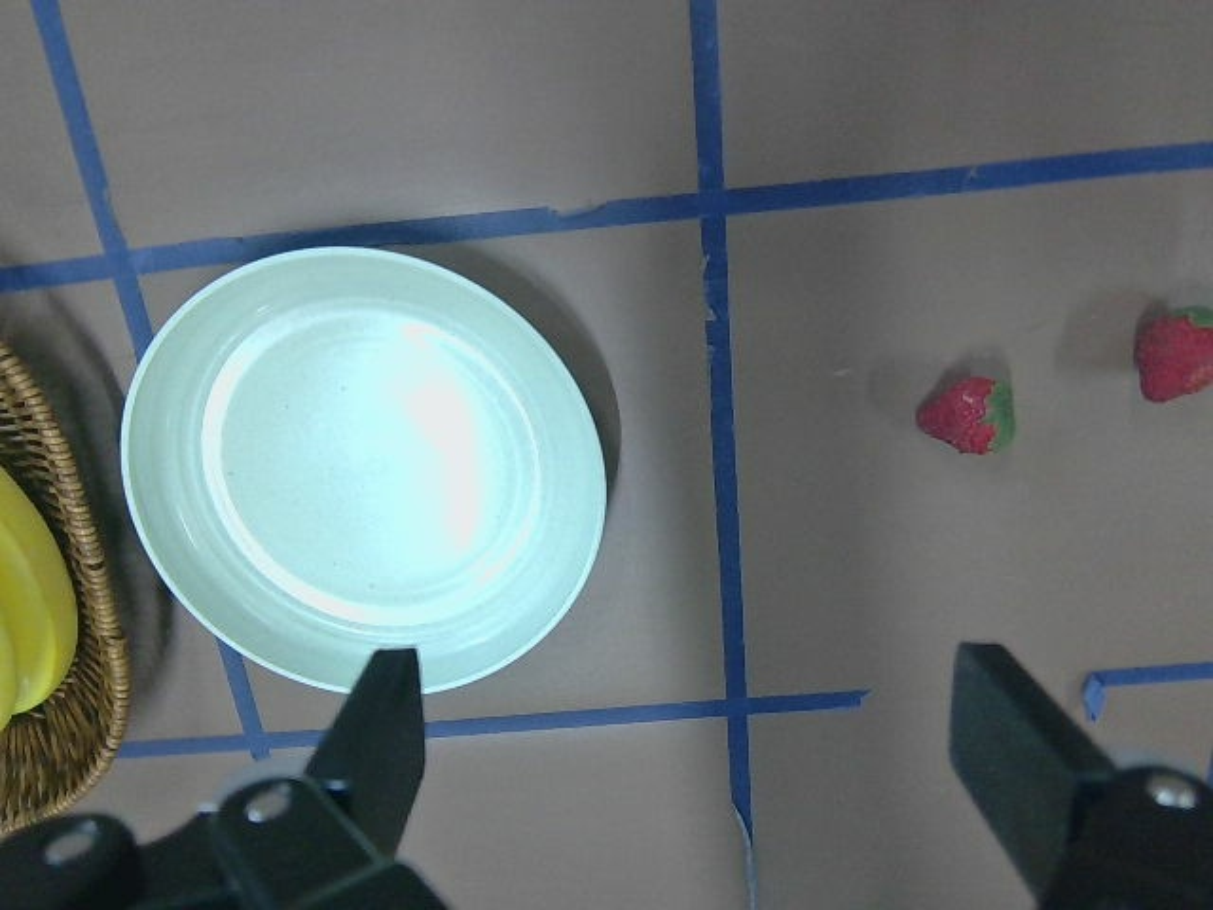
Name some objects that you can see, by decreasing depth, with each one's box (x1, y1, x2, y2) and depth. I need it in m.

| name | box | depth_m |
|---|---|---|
| brown wicker basket | [0, 341, 129, 834] | 0.413 |
| light green plate | [121, 248, 606, 692] | 0.377 |
| yellow banana | [0, 470, 78, 713] | 0.365 |
| red strawberry | [915, 377, 1016, 455] | 0.346 |
| red strawberry | [1135, 307, 1213, 402] | 0.338 |

